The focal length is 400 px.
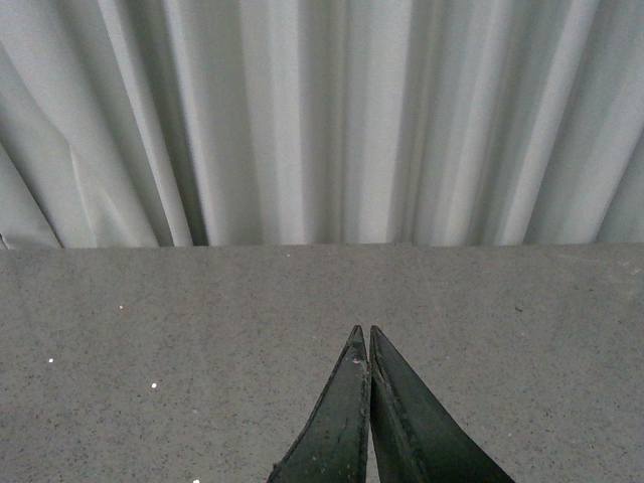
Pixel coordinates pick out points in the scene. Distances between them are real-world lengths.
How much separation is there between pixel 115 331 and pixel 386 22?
0.50 m

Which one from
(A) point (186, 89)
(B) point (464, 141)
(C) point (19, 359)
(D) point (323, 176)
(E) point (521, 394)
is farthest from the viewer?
(D) point (323, 176)

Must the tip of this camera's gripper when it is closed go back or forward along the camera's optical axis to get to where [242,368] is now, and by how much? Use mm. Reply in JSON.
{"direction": "forward", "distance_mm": 329}

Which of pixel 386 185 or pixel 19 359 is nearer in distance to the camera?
pixel 19 359

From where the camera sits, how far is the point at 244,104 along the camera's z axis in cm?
57.7

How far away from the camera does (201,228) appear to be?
671mm

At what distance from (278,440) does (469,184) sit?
44.3cm

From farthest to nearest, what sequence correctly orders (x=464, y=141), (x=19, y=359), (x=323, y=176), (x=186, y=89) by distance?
(x=323, y=176), (x=464, y=141), (x=186, y=89), (x=19, y=359)

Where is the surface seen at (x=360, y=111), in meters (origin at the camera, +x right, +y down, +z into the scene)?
(0.054, -0.192, 0.568)

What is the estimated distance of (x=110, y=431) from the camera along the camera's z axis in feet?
1.21

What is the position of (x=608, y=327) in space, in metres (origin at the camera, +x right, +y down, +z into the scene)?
(0.346, 0.098, 0.481)

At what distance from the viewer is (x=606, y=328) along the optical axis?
0.48 metres

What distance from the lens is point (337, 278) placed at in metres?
0.57

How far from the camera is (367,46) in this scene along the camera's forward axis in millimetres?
514

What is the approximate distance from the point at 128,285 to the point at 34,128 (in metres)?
0.25

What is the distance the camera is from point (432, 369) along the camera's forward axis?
427 millimetres

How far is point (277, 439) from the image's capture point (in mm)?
360

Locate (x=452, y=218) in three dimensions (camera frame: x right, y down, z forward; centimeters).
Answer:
(20.5, -4.3, 63.3)

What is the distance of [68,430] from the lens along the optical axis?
36.9 cm

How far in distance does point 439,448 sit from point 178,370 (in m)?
0.42

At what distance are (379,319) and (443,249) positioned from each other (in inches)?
8.02

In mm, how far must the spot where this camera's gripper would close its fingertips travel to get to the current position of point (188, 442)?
327

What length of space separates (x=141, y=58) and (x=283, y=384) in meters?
0.42

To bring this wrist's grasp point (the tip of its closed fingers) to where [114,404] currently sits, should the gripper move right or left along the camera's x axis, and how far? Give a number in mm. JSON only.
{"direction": "left", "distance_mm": 214}

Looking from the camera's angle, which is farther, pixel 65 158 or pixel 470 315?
pixel 65 158

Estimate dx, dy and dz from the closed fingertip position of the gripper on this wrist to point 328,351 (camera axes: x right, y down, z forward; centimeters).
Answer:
(-0.1, 9.6, 34.9)

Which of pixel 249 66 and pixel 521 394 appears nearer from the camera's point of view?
pixel 521 394
